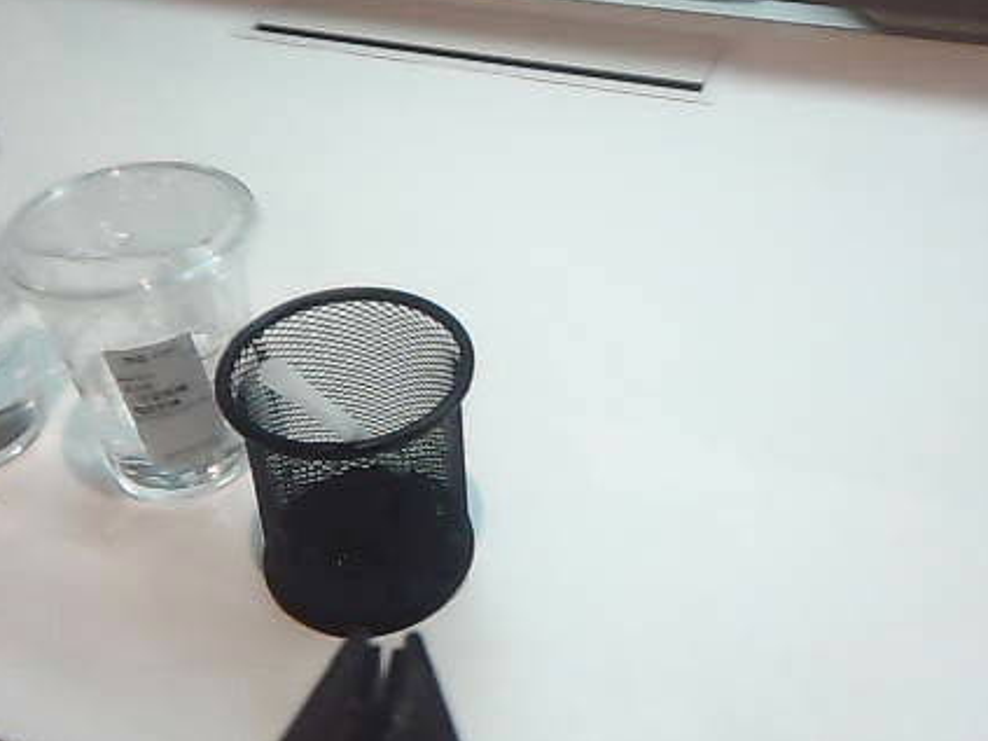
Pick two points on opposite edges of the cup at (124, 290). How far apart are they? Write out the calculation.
Physical size ~ 13.5 cm
Endpoints: (116, 478), (131, 163)
Apparent size = sqrt((131 - 116)**2 + (478 - 163)**2) = 315 px
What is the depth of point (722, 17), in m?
0.863
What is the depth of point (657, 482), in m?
0.455
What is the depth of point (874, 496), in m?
0.445
